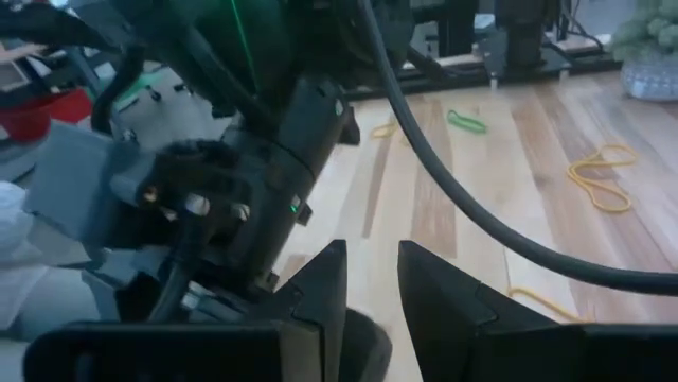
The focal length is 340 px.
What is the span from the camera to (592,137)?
43.0cm

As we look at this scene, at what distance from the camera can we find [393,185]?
441 mm

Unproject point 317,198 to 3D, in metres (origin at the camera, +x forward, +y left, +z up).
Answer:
(0.454, 0.031, -0.007)

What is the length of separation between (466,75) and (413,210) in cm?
34.6

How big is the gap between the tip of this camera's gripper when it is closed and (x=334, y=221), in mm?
303

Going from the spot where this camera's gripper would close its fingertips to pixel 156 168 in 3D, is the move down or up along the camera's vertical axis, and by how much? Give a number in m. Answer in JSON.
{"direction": "up", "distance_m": 0.027}

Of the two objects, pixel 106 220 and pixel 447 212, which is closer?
pixel 106 220

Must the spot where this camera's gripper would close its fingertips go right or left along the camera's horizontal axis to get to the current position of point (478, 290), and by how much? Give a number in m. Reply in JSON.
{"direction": "right", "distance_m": 0.018}

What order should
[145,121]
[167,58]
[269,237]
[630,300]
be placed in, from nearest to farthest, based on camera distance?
[167,58] → [269,237] → [630,300] → [145,121]

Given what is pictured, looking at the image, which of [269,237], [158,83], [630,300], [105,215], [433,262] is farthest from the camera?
[158,83]

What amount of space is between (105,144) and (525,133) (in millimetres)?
491

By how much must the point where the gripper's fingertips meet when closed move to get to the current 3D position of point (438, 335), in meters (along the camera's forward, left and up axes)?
(-0.034, -0.011, -0.012)

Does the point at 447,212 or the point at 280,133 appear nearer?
the point at 280,133

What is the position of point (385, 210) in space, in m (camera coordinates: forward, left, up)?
(0.407, -0.052, -0.020)

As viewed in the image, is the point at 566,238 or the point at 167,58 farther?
the point at 566,238

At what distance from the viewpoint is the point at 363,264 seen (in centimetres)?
34.9

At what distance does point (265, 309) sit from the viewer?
2.48 inches

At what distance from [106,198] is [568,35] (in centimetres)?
81.2

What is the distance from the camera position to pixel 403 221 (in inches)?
15.19

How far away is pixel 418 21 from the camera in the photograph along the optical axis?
1.04 metres

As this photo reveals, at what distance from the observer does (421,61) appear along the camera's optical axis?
0.62m

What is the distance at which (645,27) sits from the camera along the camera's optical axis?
41.4cm

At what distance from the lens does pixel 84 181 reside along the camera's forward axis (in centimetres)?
11.5

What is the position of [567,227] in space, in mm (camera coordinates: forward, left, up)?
(330, -218, -32)

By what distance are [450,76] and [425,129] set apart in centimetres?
16.0

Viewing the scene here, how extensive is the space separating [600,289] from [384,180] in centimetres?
25.3

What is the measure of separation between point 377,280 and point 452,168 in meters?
0.19
